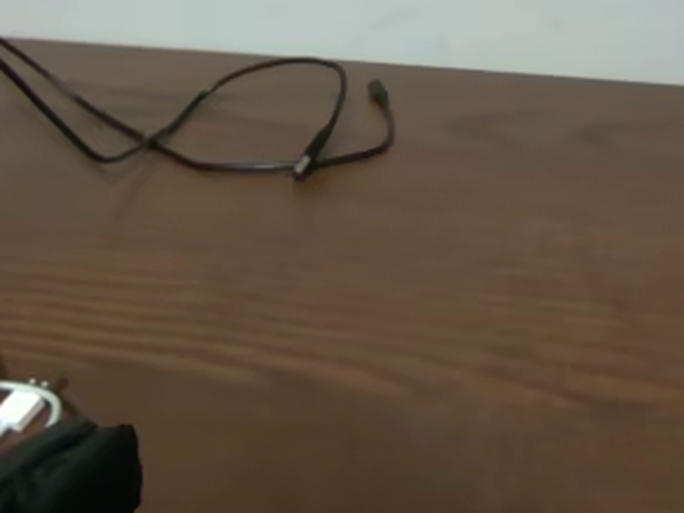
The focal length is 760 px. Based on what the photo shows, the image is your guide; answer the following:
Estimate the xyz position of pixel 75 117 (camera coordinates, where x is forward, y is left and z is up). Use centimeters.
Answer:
(54.6, 17.6, 9.5)

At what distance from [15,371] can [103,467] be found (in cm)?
28.1

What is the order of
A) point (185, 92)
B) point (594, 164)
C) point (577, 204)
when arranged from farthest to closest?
point (185, 92) → point (594, 164) → point (577, 204)

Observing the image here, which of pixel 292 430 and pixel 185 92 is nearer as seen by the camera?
pixel 292 430

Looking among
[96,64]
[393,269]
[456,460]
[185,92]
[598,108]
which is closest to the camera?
[456,460]

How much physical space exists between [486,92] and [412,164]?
0.121 metres

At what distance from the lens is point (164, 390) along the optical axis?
338mm

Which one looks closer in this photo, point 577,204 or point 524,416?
point 524,416

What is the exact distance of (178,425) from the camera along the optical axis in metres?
0.322

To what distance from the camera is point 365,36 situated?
59.4cm

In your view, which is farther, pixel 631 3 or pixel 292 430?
pixel 631 3

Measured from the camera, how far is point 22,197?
468mm

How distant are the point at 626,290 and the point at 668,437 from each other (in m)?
0.093

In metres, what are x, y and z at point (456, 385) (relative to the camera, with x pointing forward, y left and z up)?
(0.327, -0.050, -0.055)

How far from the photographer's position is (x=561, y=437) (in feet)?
0.985

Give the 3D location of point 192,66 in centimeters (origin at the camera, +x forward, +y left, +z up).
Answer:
(61.0, 11.3, 14.9)

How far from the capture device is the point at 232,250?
0.415m

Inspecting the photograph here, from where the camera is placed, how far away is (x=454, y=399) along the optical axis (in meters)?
0.321

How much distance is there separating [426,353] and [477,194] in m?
0.138

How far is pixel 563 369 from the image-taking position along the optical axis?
32.9 cm

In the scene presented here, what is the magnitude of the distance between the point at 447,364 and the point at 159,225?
186mm

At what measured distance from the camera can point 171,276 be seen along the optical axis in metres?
0.399

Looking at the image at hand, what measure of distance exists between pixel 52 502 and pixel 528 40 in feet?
1.798
